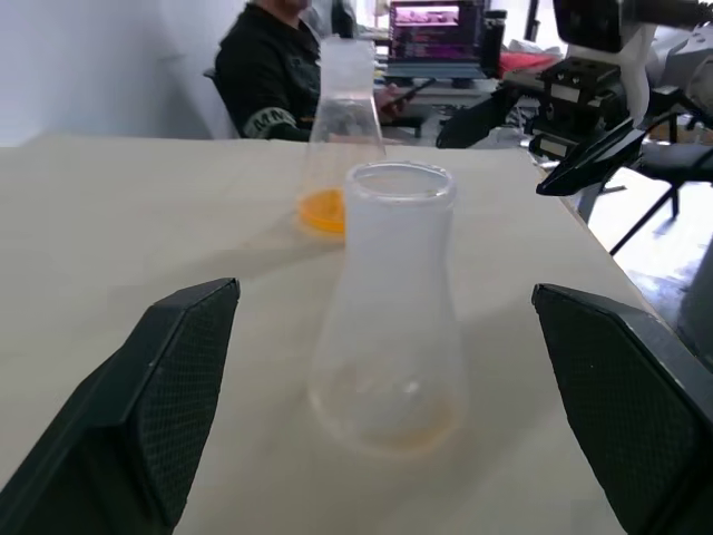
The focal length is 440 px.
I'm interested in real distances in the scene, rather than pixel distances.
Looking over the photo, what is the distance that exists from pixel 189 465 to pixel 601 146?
10.11 inches

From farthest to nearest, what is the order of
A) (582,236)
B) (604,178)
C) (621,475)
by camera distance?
(582,236) → (604,178) → (621,475)

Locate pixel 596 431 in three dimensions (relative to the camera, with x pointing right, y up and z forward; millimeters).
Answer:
(42, -28, 75)

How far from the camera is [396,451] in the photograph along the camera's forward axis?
211mm

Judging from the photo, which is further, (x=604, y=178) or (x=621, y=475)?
(x=604, y=178)

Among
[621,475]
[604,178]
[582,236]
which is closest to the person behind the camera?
[621,475]

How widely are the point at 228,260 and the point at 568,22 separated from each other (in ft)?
0.960

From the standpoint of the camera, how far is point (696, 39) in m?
0.314

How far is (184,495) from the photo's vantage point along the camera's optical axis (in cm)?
7.0

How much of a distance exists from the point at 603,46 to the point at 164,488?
0.302m

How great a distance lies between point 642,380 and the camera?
6.5cm

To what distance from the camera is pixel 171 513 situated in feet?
0.215

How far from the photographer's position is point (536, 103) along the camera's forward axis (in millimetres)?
294

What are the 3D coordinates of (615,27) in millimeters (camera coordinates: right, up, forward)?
(141, 130, 234)

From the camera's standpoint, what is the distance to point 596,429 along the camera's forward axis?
0.247ft

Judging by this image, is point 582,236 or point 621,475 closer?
point 621,475

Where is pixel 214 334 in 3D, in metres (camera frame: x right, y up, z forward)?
(-0.027, -0.013, 0.083)

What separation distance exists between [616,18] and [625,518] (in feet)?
0.827

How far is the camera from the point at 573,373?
0.274 feet

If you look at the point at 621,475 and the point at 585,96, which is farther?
the point at 585,96

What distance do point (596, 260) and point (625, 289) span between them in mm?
43

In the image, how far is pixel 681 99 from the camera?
0.314 metres
